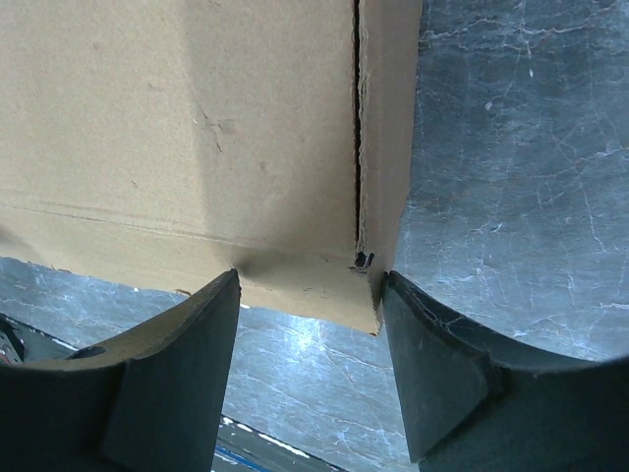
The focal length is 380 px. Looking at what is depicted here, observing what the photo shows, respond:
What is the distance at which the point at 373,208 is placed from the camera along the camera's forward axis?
11.4 centimetres

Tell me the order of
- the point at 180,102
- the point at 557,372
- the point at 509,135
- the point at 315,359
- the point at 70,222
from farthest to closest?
the point at 315,359 → the point at 70,222 → the point at 509,135 → the point at 180,102 → the point at 557,372

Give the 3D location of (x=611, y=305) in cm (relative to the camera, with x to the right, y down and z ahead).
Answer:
(12.3, 2.8, 15.7)

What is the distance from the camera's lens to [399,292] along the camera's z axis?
12.2 cm

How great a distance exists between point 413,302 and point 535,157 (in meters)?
0.078

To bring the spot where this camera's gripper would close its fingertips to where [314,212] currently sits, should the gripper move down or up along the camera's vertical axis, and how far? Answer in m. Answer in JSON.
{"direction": "up", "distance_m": 0.024}

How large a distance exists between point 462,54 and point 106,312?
1.065ft

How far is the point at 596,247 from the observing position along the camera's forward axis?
14.8 centimetres

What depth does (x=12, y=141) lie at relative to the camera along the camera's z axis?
157 millimetres

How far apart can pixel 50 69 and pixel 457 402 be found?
0.157 meters

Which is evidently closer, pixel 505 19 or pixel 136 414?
pixel 136 414

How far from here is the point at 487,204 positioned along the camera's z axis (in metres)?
0.155

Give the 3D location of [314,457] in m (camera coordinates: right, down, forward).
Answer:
(0.000, 0.184, 0.318)

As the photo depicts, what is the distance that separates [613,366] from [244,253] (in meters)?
0.119

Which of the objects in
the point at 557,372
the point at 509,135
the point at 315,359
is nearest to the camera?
the point at 557,372

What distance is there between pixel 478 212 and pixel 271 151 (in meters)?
0.094

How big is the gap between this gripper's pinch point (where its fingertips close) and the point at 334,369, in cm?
12.1

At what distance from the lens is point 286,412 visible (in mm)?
298

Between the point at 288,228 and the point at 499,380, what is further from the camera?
the point at 288,228

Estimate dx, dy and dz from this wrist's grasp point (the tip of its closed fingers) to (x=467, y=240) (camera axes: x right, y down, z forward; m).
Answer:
(0.068, -0.015, 0.017)

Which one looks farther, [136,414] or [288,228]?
[288,228]

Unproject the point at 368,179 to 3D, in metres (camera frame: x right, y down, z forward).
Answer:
(0.015, -0.016, 0.107)

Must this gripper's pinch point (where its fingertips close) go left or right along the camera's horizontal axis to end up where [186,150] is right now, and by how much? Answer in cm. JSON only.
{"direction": "left", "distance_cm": 4.0}

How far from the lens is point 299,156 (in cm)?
11.0

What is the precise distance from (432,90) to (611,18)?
5.4 cm

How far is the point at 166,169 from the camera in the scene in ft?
0.436

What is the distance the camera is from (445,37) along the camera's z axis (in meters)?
0.131
